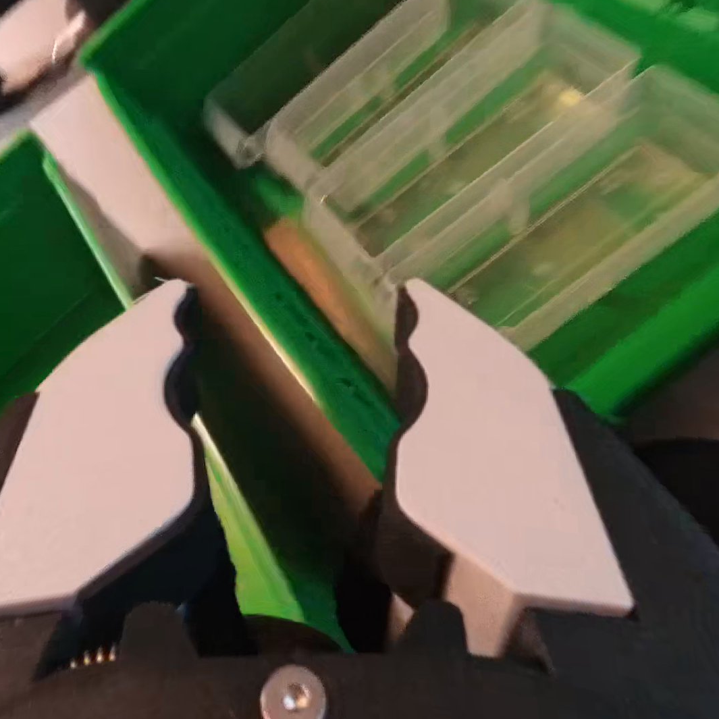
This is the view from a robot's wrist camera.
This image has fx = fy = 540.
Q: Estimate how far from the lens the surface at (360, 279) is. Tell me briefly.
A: From the viewpoint of this photo, the surface at (360, 279) is 27.4 centimeters away.
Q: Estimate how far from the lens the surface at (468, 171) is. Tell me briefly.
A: From the viewpoint of this photo, the surface at (468, 171) is 29.2 centimeters away.
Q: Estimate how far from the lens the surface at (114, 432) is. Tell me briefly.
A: From the viewpoint of this photo, the surface at (114, 432) is 8.1 centimeters away.
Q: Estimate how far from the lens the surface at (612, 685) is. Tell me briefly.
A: From the viewpoint of this photo, the surface at (612, 685) is 5.9 centimeters away.
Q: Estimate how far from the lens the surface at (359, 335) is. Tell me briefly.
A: From the viewpoint of this photo, the surface at (359, 335) is 28.1 centimeters away.
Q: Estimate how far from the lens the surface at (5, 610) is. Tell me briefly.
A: From the viewpoint of this photo, the surface at (5, 610) is 5.8 centimeters away.
